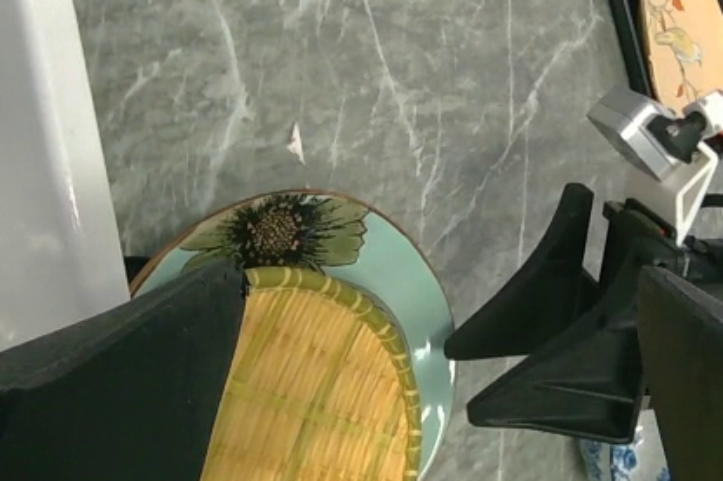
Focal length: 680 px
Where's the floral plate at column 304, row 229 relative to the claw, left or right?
left
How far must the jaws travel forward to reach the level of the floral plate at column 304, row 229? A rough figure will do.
approximately 128 mm
